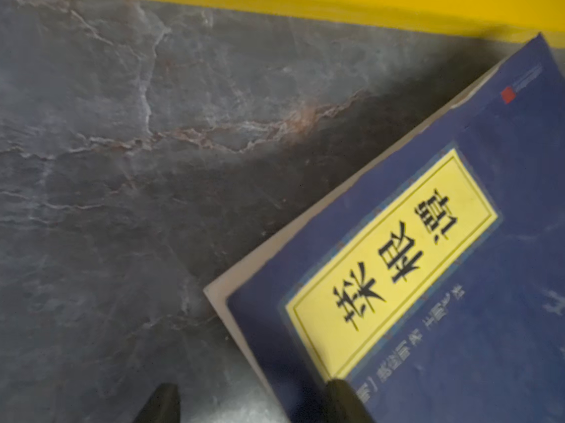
> To grasp the yellow label @ (361,292), what opening width is needed?
A: 31 mm
B: 17 mm
A
> Find the distance between the yellow label @ (361,292) and the camera.
A: 108 mm
B: 19 mm
C: 60 mm
D: 34 mm
A
> Give me the range from the camera to the book @ (464,286).
A: 121 mm
B: 26 mm
C: 72 mm
D: 43 mm
A
